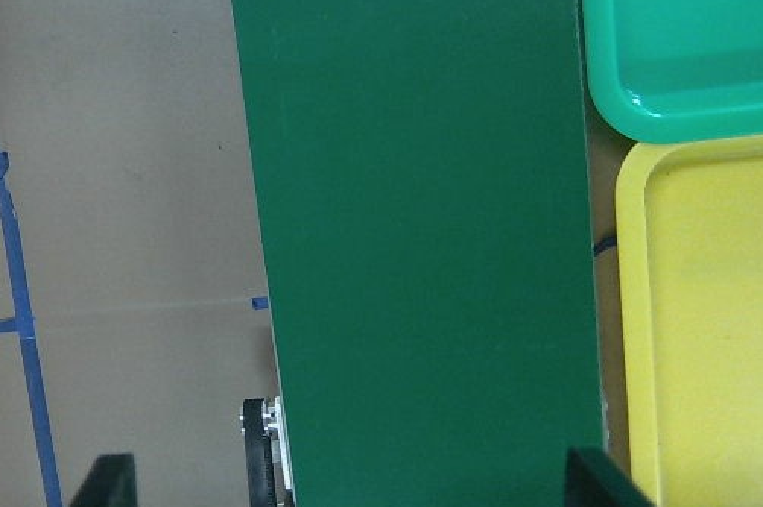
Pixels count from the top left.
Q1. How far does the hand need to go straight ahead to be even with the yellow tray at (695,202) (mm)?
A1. 218

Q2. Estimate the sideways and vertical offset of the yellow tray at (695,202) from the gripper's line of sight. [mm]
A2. right: 201, up: 45

